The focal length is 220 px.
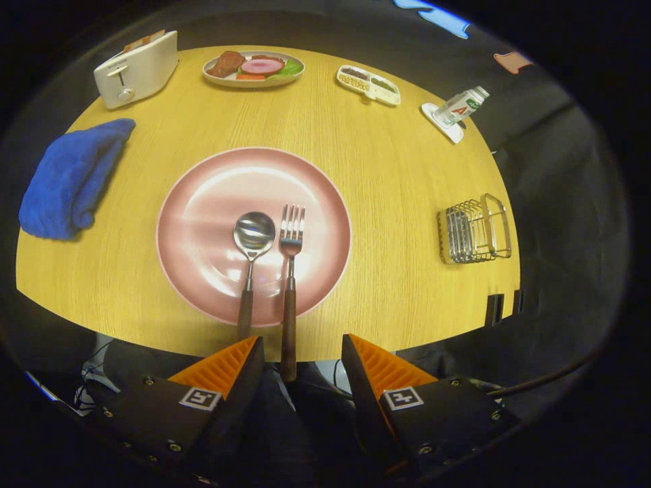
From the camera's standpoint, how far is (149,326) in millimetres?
163

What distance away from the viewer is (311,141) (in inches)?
11.38

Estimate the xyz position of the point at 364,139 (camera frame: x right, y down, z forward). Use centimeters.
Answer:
(7.0, -20.4, 32.8)

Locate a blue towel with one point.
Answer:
(70, 176)

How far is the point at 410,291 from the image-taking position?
0.950 ft

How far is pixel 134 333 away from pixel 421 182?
0.50m

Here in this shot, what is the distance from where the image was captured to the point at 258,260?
0.728 ft

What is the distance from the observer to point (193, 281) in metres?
0.19

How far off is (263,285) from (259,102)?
1.074ft

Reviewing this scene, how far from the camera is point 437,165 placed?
389 mm

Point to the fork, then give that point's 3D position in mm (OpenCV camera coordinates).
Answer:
(289, 297), at (-35, 61, 209)

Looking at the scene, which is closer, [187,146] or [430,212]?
[187,146]

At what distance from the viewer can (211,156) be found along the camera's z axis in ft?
0.65

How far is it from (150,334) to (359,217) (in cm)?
31.0

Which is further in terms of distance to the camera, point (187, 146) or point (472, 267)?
point (472, 267)

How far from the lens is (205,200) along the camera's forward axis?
0.21 metres

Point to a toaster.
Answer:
[135,68]

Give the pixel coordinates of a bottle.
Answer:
(461, 106)

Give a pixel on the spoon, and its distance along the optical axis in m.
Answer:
[248, 271], 0.211 m

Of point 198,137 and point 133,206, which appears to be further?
point 198,137

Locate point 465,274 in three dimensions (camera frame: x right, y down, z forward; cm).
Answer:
(26.3, 6.2, 34.3)

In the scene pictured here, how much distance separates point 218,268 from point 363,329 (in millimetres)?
191

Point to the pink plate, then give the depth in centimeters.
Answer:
(207, 197), 21.0 centimeters
